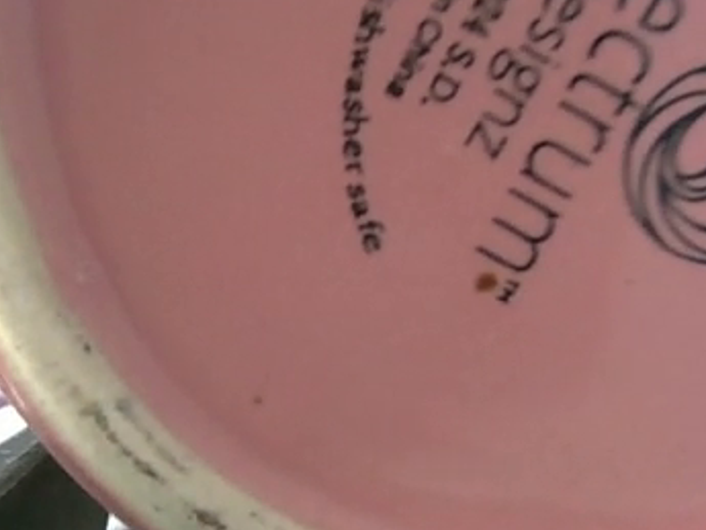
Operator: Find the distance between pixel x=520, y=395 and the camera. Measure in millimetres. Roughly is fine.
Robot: I'd say 65 mm.
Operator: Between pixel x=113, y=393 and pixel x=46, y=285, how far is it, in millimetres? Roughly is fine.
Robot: It comes to 9 mm.
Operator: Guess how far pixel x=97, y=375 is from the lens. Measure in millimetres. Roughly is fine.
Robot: Somewhere near 59 mm.
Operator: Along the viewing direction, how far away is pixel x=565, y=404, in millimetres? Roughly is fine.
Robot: Close to 65 mm.
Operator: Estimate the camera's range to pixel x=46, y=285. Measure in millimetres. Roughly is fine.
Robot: Roughly 58 mm.
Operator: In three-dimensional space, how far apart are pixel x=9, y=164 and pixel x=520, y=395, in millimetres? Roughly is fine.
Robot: The distance is about 43 mm.
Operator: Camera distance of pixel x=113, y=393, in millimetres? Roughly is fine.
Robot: Depth: 60 mm.
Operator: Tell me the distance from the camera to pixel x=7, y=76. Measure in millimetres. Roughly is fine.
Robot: I'd estimate 57 mm.
